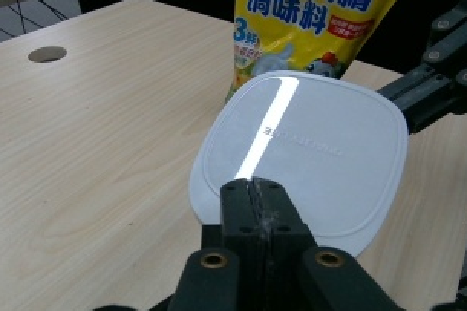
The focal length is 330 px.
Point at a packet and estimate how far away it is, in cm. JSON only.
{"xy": [303, 34], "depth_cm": 26.1}
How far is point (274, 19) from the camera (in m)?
0.27
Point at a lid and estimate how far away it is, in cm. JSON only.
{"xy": [308, 132], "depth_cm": 13.8}
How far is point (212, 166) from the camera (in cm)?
13.6
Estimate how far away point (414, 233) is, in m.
0.26
